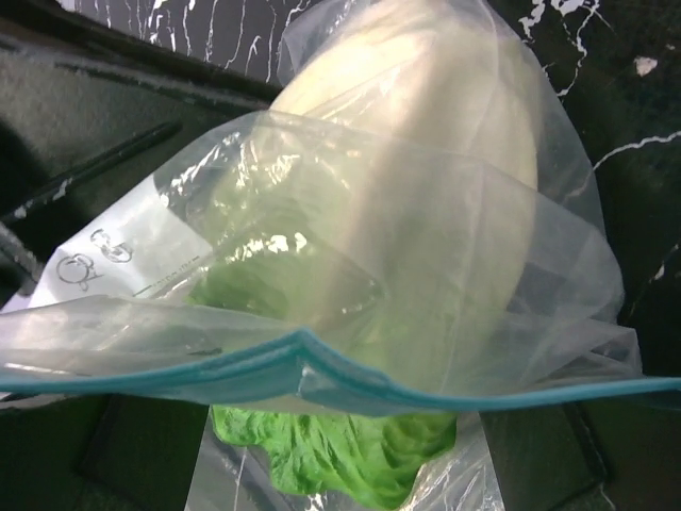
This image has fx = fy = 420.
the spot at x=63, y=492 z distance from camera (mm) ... 68
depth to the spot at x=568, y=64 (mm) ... 123
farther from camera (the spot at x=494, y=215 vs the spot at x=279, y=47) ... spot at x=279, y=47
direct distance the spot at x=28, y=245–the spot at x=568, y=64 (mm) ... 161
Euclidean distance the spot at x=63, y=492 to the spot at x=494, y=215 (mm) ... 96
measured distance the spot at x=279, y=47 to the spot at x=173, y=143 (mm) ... 133
